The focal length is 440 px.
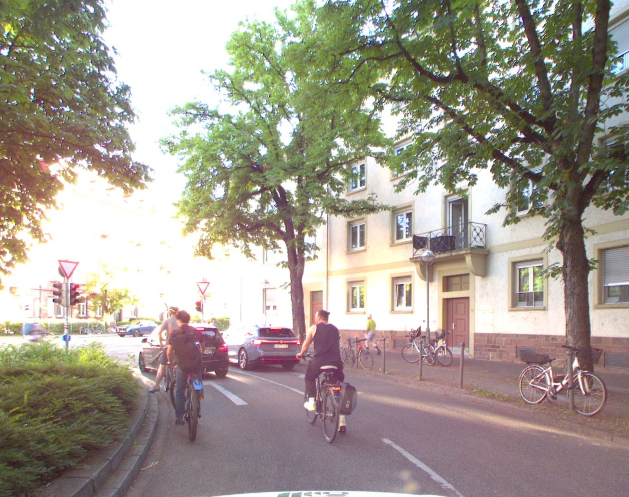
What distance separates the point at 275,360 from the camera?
13.7 meters

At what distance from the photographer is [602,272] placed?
12521 millimetres

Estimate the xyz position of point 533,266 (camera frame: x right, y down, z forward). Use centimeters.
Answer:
(719, 62, 1480)

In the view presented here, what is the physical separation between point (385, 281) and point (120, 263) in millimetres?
36840

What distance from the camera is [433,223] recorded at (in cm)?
1890

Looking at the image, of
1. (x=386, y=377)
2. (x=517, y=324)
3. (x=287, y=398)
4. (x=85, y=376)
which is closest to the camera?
(x=85, y=376)

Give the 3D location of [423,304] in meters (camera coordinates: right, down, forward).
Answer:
(4.60, 2.38, 18.77)

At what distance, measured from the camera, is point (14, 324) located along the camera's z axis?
126ft

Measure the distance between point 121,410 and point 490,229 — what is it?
47.1 feet

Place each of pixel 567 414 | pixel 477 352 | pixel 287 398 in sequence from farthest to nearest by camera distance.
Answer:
pixel 477 352 → pixel 287 398 → pixel 567 414

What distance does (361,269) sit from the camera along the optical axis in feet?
72.7

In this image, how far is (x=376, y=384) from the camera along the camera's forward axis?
10.9m

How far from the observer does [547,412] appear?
7.10 metres

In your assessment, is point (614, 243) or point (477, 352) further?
point (477, 352)

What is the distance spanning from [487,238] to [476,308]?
2545mm

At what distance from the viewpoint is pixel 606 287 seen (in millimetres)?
12451

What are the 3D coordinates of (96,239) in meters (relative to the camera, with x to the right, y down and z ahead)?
(-25.87, -0.92, 53.04)

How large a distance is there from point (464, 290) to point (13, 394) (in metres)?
15.4

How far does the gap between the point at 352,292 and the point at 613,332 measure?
12.7m

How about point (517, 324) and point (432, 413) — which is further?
point (517, 324)

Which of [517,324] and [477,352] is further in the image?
[477,352]

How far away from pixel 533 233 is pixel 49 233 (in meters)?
13.9

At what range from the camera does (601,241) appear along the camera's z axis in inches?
495
